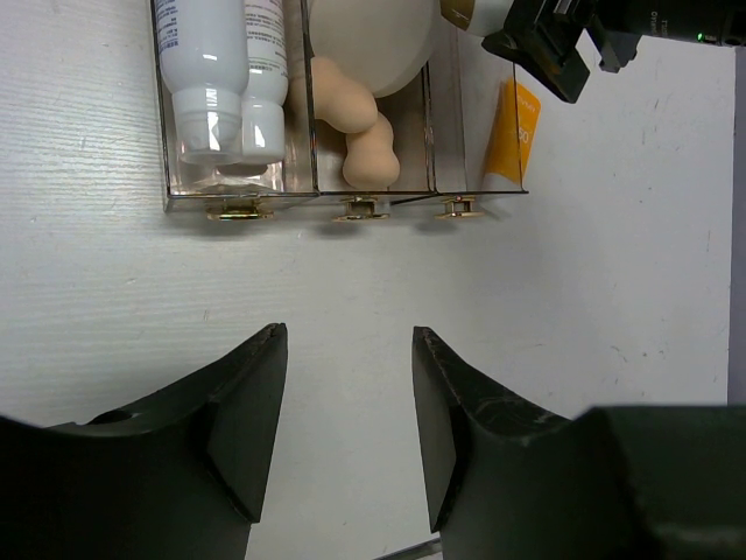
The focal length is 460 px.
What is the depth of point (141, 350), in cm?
27.9
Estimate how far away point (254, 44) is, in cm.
25.4
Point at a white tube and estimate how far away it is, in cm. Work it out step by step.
Position in the image: (203, 53)
Opposite edges: (165, 84), (249, 77)
Size in pixels = √((249 − 165)² + (84 − 77)²) = 84 px
Physical size ≈ 4.1 cm
Distance = focal length × physical size / size in pixels = 460 × 4.1 / 84 = 22.5 cm
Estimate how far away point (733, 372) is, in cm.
61.1
